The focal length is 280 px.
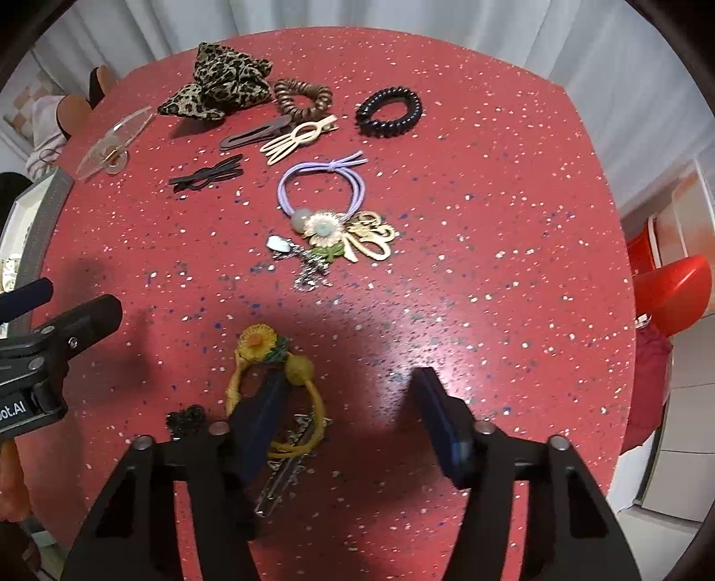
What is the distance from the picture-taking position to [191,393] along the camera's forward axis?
12.3 cm

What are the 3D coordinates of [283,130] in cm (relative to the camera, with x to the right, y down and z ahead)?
(-4.6, -12.1, 15.8)

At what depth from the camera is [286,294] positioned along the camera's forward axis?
0.443 feet

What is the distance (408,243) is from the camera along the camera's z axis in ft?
0.462

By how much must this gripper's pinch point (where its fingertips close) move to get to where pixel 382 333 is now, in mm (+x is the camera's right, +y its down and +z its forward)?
(14, -23, 1)

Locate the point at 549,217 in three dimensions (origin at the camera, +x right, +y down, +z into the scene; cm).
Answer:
(13.9, -6.2, 14.8)

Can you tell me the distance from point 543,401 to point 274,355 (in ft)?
0.485

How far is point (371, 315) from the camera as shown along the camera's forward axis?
0.132m

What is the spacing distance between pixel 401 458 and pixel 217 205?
176 mm

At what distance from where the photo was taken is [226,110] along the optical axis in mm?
167

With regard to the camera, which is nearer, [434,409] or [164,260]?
[434,409]

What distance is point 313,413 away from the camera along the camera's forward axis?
120mm

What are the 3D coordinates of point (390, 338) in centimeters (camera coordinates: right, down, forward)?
(1.9, 1.6, 12.9)

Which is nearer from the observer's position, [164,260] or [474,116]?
[164,260]

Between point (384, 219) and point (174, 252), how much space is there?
0.127 meters

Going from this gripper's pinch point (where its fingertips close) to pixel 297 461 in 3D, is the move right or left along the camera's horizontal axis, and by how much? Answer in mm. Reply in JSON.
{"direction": "left", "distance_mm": 26}

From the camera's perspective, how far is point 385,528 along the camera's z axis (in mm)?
106

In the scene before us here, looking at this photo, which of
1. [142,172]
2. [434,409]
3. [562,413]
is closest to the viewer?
[434,409]

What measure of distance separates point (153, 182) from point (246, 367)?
167mm

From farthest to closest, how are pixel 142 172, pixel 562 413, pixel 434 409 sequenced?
pixel 142 172 > pixel 562 413 > pixel 434 409

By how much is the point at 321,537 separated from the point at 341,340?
0.355ft

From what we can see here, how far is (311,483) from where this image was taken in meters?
0.113

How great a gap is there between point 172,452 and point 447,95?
0.291 m

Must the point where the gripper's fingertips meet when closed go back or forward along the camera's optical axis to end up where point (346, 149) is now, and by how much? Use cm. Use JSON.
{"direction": "forward", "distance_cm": 2.8}

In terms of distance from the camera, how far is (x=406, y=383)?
0.125 meters

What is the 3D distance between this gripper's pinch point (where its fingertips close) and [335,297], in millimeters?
42
